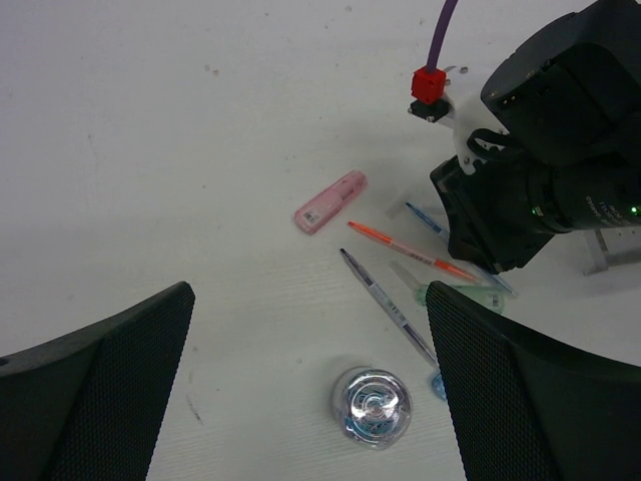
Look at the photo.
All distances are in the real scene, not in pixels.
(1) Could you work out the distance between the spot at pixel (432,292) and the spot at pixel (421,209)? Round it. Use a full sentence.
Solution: As the crow flies, the spot at pixel (432,292) to the spot at pixel (421,209) is 27 centimetres.
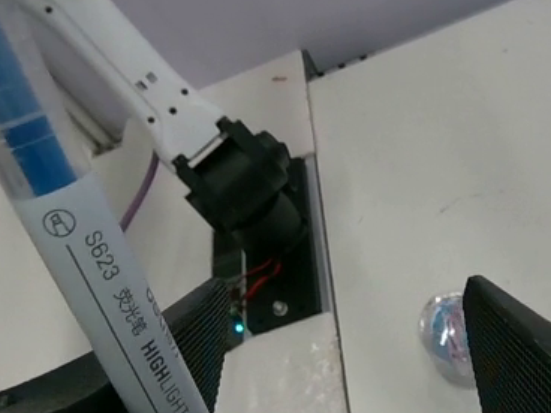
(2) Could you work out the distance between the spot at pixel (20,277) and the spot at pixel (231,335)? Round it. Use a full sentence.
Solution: As the crow flies, the spot at pixel (20,277) to the spot at pixel (231,335) is 33 centimetres.
